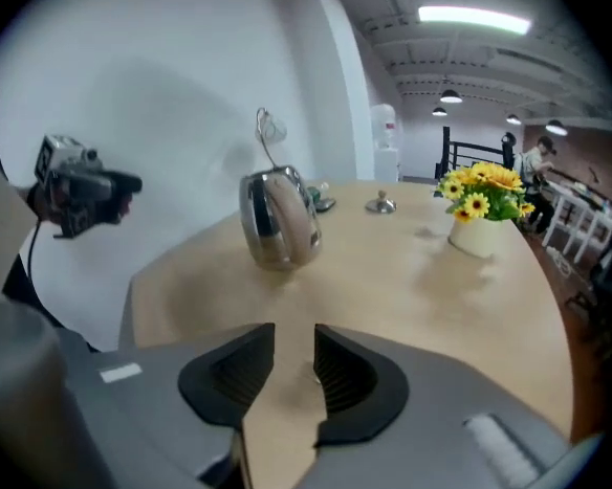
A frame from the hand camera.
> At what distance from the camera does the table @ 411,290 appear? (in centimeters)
20.7cm
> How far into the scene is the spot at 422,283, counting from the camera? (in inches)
8.4in
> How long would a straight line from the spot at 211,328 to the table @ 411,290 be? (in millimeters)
306mm
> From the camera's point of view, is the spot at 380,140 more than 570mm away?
yes
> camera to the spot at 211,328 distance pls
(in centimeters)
20.0cm
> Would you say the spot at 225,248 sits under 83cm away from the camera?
yes
